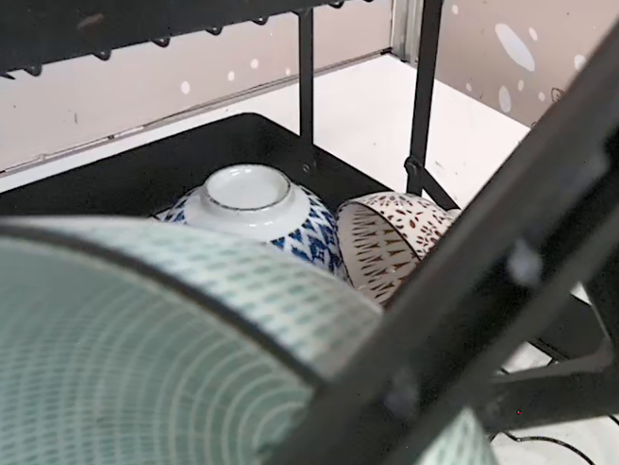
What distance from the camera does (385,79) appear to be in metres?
0.73

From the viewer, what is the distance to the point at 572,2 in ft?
2.12

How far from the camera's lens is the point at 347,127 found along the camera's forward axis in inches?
25.49

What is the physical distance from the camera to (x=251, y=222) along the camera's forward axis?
39.3 centimetres

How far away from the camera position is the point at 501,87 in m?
0.77

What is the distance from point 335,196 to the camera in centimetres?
47.5

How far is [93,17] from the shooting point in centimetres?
17.2

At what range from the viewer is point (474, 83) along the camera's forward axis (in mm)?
796

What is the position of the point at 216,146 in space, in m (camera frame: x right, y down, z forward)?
(-0.056, -0.055, 0.492)

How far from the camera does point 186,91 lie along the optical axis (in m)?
0.69
